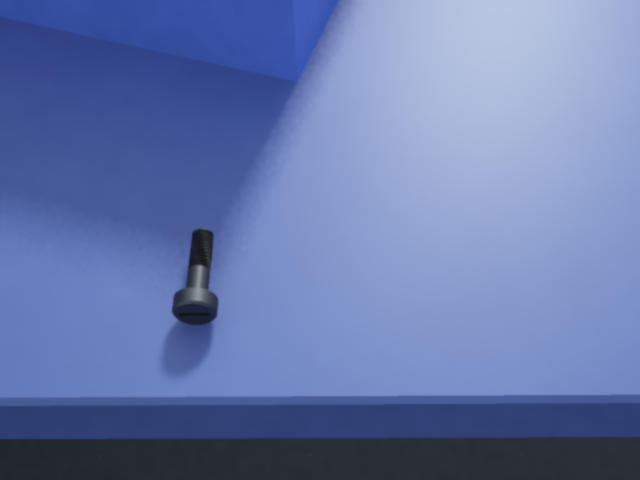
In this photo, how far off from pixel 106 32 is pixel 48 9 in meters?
0.03

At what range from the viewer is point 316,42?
0.38 meters

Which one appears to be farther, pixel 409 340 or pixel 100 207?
pixel 100 207

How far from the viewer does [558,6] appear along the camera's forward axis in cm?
39.2

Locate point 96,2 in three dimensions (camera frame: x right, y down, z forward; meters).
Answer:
(-0.094, -0.100, 0.370)

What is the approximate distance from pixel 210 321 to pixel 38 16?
0.593 feet

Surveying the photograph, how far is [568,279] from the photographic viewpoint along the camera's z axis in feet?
1.00

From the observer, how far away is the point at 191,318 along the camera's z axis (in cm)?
29.3

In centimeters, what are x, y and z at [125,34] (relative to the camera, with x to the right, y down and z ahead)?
(-8.4, -8.9, 37.9)

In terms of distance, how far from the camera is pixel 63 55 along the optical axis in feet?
1.25

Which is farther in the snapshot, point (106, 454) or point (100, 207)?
point (106, 454)

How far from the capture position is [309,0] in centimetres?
35.5

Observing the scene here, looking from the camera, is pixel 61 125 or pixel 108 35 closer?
pixel 61 125

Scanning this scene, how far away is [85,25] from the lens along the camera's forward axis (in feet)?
1.26

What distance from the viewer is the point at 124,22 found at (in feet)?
1.23

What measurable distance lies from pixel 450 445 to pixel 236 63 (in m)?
0.87

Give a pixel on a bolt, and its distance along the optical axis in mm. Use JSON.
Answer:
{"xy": [196, 293], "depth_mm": 287}

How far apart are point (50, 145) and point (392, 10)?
0.528 ft
